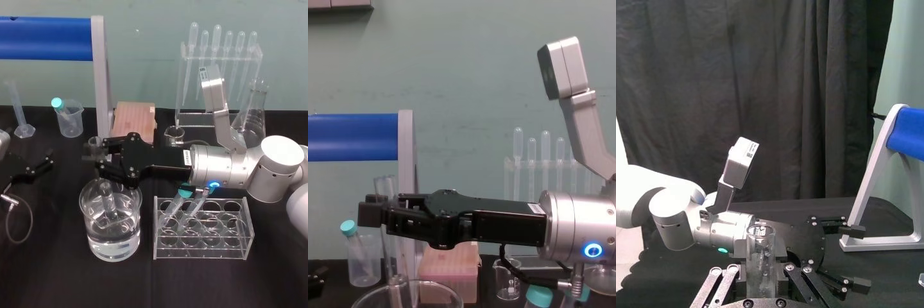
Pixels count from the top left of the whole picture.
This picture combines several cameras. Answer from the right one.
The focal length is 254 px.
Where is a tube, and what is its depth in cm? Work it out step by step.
Location: (760, 255)
Opposite edges: (746, 260), (776, 260)
Size in pixels = 776 - 746 = 30 px
Real size ≈ 1.7 cm
Depth = focal length * real size / size in pixels = 254 * 1.7 / 30 = 14.4 cm
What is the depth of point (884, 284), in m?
0.399
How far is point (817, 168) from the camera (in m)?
0.960
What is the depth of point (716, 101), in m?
1.151
